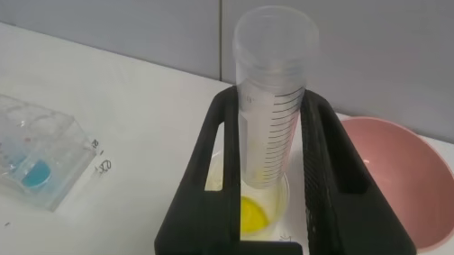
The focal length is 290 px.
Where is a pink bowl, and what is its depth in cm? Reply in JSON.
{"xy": [410, 171], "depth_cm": 33.5}
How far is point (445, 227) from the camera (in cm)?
26.7
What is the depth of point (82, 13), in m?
0.455
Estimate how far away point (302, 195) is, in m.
0.352
